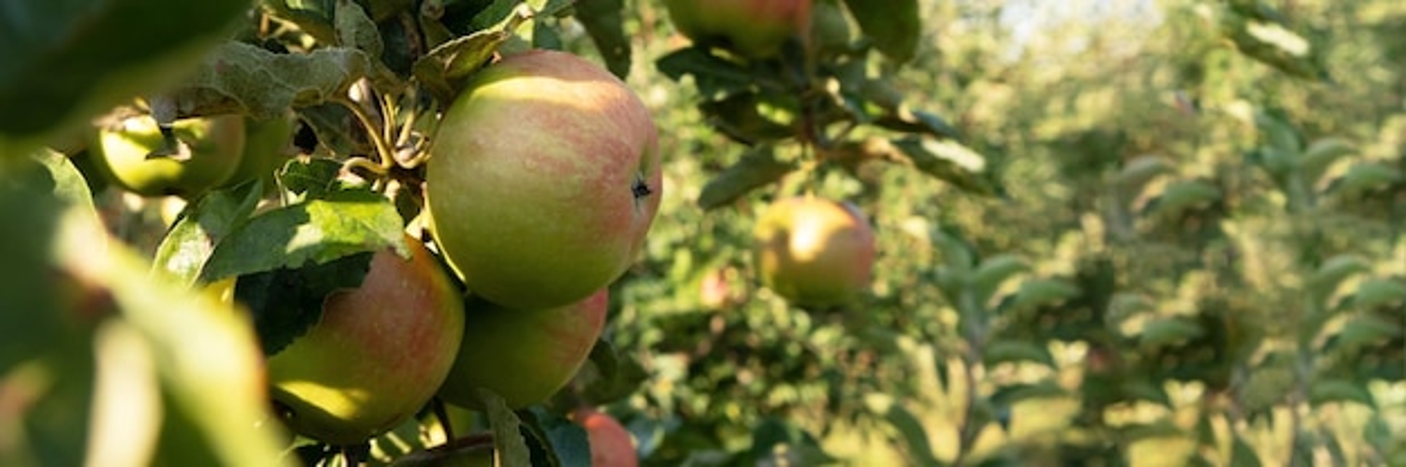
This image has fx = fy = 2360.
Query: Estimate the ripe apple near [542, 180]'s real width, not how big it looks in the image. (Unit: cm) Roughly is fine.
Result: 7
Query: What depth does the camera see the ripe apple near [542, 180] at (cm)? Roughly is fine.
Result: 75
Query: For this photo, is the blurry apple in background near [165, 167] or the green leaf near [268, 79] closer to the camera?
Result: green leaf
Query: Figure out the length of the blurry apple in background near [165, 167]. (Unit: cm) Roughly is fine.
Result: 6
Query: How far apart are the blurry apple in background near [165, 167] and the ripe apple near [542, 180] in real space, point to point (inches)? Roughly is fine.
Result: 11
